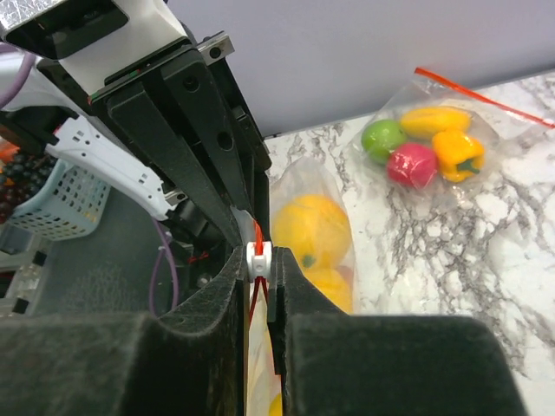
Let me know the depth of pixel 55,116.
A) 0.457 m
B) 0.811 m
A)
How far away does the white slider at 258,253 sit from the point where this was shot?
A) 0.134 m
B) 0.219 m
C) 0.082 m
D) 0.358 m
A)
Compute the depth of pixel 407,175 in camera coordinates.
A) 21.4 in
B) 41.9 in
A)
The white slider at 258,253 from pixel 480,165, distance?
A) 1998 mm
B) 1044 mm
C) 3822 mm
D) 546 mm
D)
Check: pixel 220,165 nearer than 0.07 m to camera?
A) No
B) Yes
A)
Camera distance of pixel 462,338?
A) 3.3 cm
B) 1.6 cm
A)
